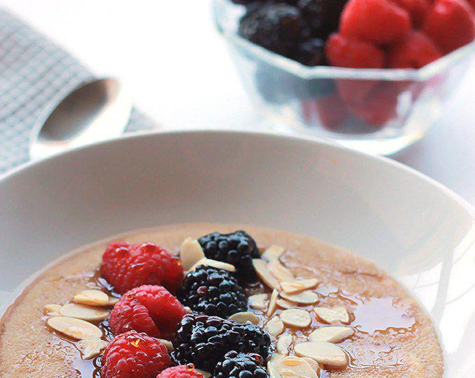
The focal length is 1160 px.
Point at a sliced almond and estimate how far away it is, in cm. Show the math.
Position in the image: (74, 327)
Endpoints: (46, 321), (102, 334)
Span in the image = sqrt((102 - 46)^2 + (334 - 321)^2) = 57 px
Physical span ≈ 1.6 cm
Depth = focal length * physical span / span in the image = 1160 * 1.6 / 57 = 32.6 cm
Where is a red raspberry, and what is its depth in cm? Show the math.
Position in the image: (140, 266)
Endpoints: (102, 262), (182, 271)
Span in the image = sqrt((182 - 102)^2 + (271 - 262)^2) = 81 px
Physical span ≈ 2.3 cm
Depth = focal length * physical span / span in the image = 1160 * 2.3 / 81 = 32.9 cm
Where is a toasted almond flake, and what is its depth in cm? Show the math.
Position in the image: (322, 353)
Endpoints: (294, 345), (347, 359)
Span in the image = sqrt((347 - 294)^2 + (359 - 345)^2) = 55 px
Physical span ≈ 1.5 cm
Depth = focal length * physical span / span in the image = 1160 * 1.5 / 55 = 31.6 cm
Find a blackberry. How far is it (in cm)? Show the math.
Position in the image: (215, 340)
Endpoints: (173, 342), (269, 338)
Span in the image = sqrt((269 - 173)^2 + (342 - 338)^2) = 96 px
Physical span ≈ 2.5 cm
Depth = focal length * physical span / span in the image = 1160 * 2.5 / 96 = 30.2 cm
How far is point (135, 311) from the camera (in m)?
0.314
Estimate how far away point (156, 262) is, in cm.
33.4
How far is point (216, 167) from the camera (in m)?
0.385
